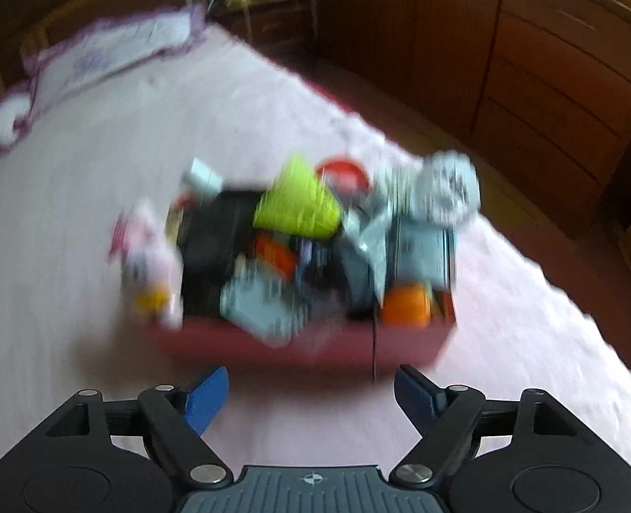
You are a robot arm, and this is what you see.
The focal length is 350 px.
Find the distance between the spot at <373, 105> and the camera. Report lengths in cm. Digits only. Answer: 152.5
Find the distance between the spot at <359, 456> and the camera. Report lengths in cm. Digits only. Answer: 28.2
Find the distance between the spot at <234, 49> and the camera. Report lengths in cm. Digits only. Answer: 95.3
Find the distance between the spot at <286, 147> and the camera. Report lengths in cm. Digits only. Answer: 57.7
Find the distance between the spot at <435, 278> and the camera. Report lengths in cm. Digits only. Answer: 25.7
